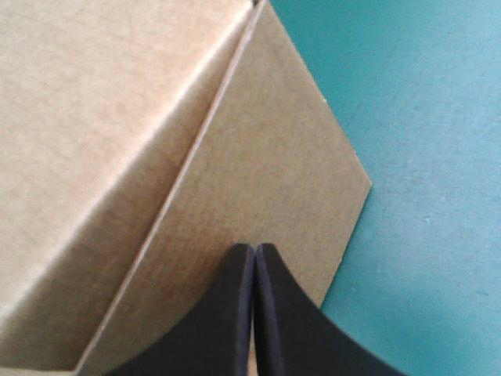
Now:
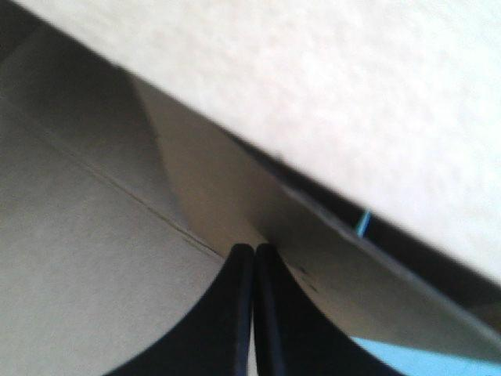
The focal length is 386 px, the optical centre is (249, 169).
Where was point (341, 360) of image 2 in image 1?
on the gripper
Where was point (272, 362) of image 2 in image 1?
on the gripper
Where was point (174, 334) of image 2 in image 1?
on the gripper
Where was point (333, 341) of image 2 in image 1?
on the gripper
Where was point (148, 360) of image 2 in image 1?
on the gripper
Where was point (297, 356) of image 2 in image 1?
on the gripper
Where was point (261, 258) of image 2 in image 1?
on the gripper
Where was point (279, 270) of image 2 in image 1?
on the gripper
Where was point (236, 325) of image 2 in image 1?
on the gripper
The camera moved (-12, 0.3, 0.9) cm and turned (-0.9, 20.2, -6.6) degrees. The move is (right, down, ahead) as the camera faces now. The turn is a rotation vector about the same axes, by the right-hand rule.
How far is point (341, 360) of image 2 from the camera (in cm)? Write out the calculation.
Same point in image 1: it moves with the camera, so can't triangulate
Depth: about 6.3 cm
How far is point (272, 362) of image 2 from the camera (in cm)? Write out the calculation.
Same point in image 1: it moves with the camera, so can't triangulate
Depth: about 6.3 cm
